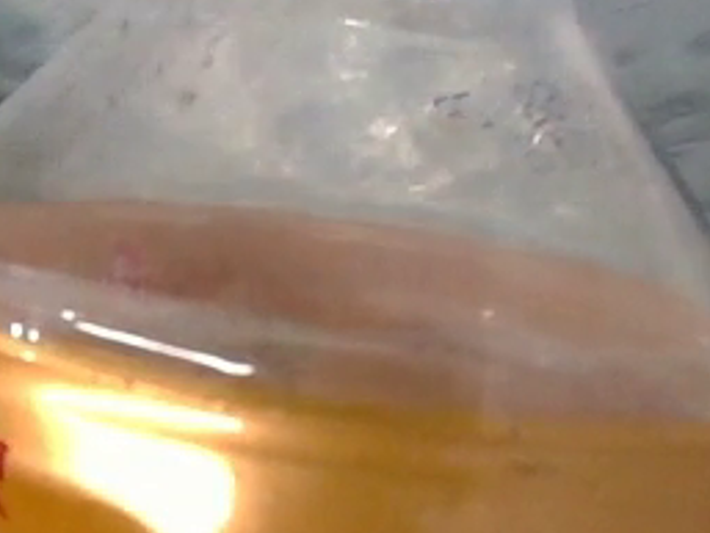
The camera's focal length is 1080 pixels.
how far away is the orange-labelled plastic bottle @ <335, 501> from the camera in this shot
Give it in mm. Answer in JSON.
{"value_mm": 49}
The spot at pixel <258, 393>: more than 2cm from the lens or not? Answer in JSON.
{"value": true}
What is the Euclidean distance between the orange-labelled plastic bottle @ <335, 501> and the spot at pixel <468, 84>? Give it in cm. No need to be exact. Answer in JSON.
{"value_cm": 3}
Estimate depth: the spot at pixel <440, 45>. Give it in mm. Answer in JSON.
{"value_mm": 65}
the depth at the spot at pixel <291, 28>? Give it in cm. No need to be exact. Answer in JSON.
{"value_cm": 6}
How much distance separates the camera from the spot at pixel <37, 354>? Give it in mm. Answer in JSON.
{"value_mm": 50}
